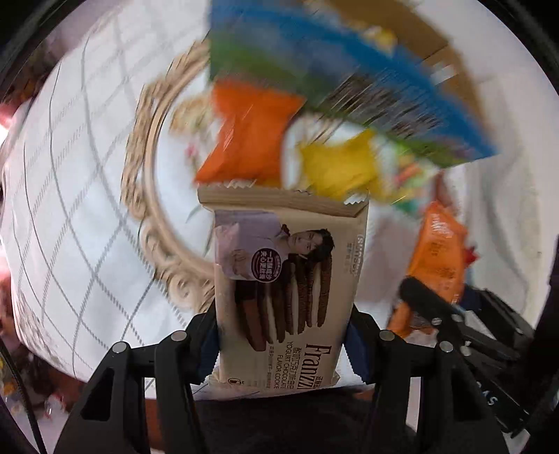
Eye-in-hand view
The distance from the camera to the spot at pixel (187, 340) is 0.076 meters.
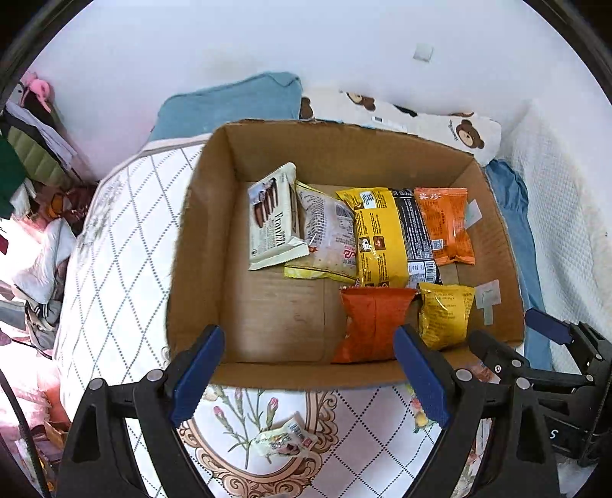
The distance from the camera to the spot at pixel (344, 57) is 0.776 meters.
